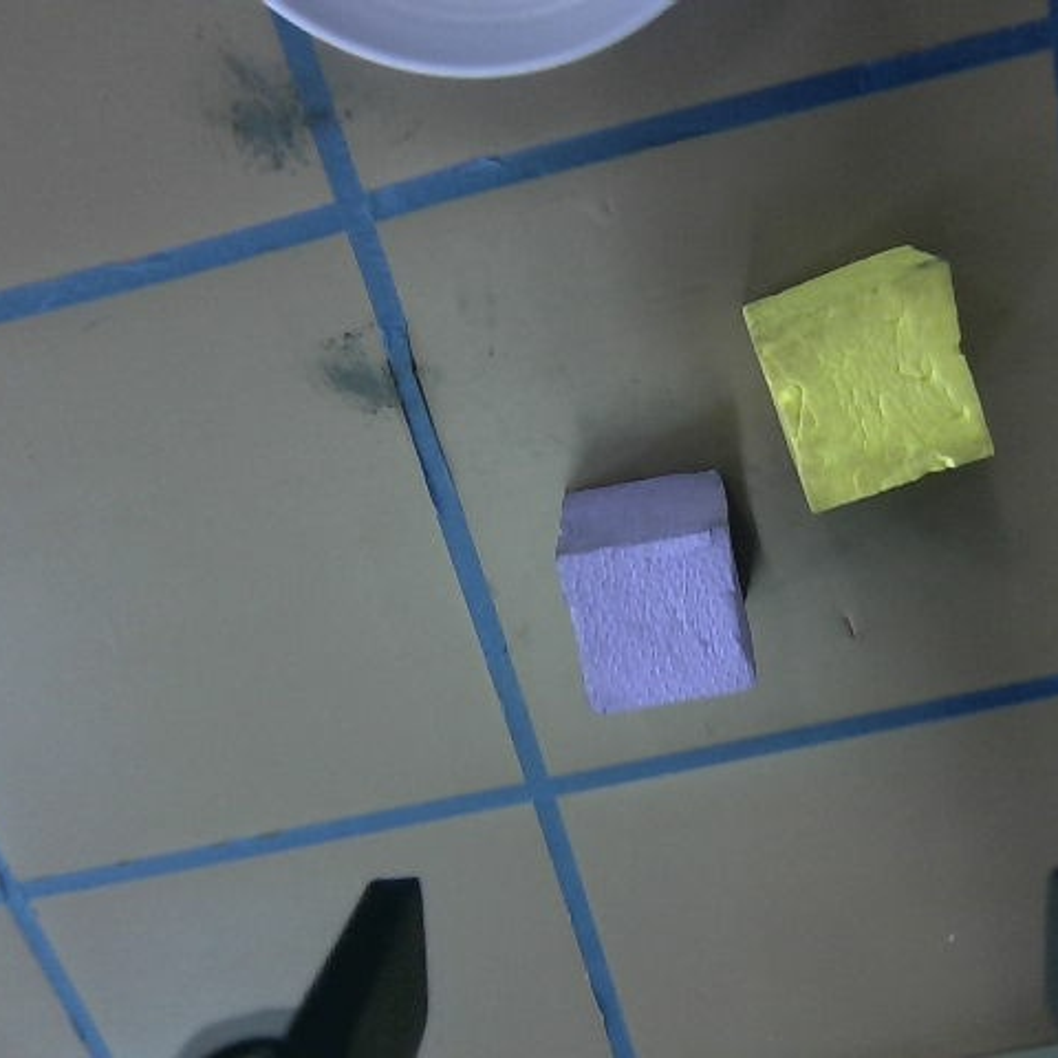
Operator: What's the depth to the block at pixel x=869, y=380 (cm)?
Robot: 30.7 cm
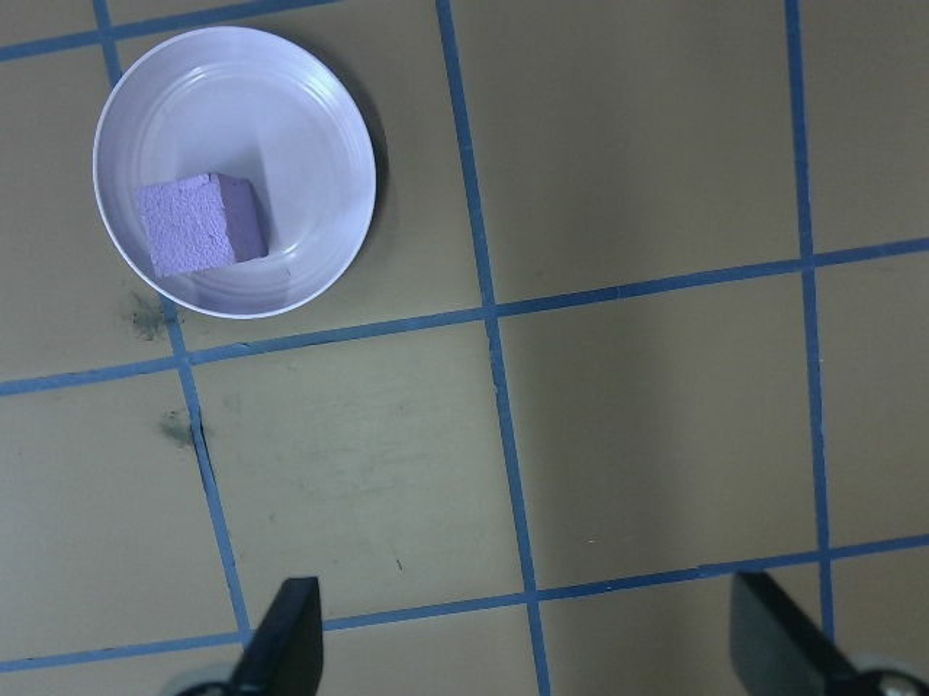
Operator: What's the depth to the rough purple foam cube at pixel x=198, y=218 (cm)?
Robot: 43.5 cm
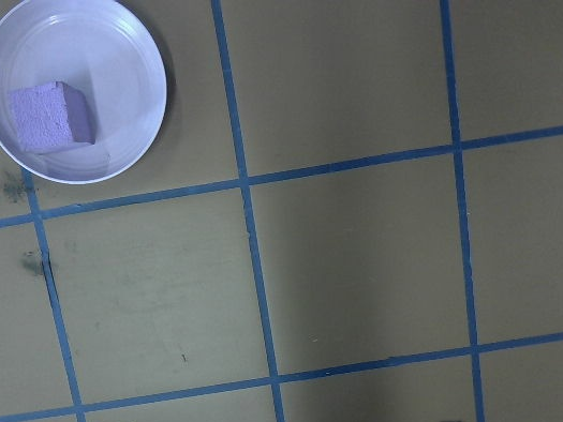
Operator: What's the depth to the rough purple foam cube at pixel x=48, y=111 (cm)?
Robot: 48.7 cm
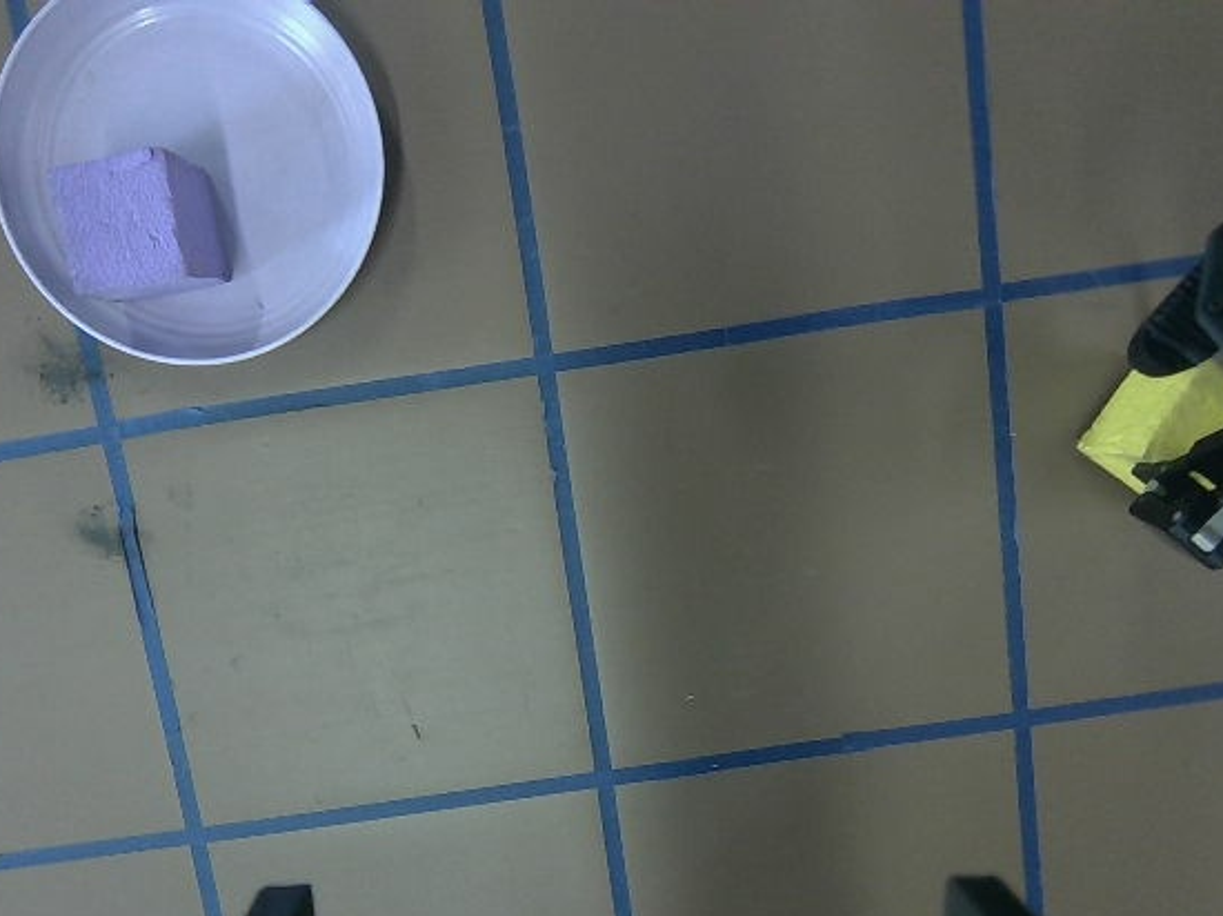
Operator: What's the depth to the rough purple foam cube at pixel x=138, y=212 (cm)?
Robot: 47.8 cm
